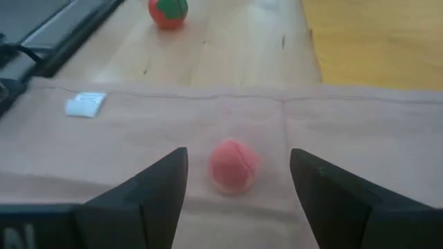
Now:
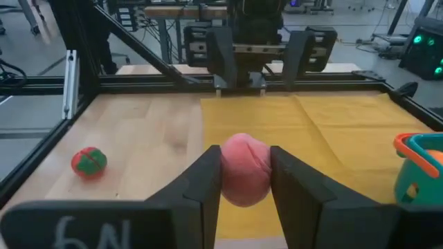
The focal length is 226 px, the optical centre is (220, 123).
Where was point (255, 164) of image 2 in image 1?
moved
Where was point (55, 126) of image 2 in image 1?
out of view
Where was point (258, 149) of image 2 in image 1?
moved
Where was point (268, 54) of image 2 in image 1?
out of view
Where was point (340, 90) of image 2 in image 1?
out of view
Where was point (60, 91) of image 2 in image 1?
out of view
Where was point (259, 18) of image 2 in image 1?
out of view
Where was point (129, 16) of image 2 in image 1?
out of view
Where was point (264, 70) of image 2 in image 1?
out of view
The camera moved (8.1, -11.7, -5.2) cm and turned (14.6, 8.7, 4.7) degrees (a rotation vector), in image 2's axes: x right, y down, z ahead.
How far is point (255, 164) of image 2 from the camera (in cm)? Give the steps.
Same point in image 1: it moved, so can't triangulate
Depth by eye ≈ 9.8 cm
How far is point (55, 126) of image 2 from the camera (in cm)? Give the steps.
Same point in image 1: out of view, so can't triangulate
Depth by eye ≈ 42.7 cm
